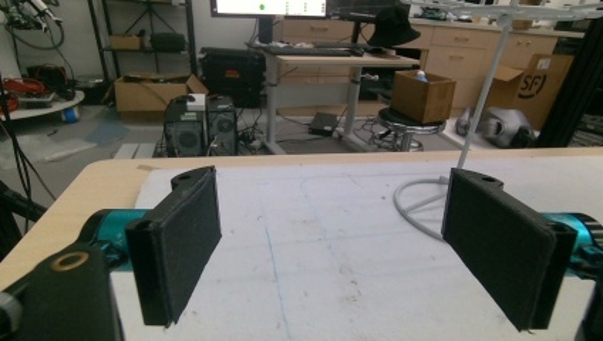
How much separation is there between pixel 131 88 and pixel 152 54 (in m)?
0.75

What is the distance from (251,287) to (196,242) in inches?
6.83

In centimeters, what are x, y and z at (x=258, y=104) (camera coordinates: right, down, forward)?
(-39.5, -60.0, 279.9)

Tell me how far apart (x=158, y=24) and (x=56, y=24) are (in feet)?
2.51

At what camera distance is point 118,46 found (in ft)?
8.50

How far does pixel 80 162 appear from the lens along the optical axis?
1.73 m

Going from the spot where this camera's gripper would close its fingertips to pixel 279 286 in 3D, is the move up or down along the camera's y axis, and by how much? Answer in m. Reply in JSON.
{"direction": "down", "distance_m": 0.083}

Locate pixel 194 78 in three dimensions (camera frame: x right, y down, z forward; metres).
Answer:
(-0.910, -0.777, 2.605)

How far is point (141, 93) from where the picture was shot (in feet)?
7.39

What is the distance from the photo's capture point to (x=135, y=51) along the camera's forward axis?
2.67 meters

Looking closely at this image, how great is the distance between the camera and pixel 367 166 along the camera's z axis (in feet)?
1.46

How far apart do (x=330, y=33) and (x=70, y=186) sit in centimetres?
240.5

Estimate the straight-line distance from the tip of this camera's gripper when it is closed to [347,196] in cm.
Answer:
25.8

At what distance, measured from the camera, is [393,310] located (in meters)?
0.23

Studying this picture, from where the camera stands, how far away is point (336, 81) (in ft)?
8.29

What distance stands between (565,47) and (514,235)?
11.966ft

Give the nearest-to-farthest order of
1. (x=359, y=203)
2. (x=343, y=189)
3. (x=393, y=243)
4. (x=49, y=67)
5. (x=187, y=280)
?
1. (x=187, y=280)
2. (x=393, y=243)
3. (x=359, y=203)
4. (x=343, y=189)
5. (x=49, y=67)

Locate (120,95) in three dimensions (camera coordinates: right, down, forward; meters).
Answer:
(-1.327, -0.546, 2.241)

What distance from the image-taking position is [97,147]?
1.92 meters

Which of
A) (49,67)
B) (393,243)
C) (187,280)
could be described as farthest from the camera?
(49,67)

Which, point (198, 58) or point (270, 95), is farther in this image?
point (198, 58)

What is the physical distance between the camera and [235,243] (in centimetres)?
28.3

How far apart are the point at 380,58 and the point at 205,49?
1.72 m

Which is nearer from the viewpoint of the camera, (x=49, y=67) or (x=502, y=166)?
(x=502, y=166)

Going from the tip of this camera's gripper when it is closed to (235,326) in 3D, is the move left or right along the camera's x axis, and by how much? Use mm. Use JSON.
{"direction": "left", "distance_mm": 55}

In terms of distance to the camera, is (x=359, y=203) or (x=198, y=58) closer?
(x=359, y=203)

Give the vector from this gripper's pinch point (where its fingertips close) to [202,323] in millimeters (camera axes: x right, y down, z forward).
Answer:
(-77, 97, 95)
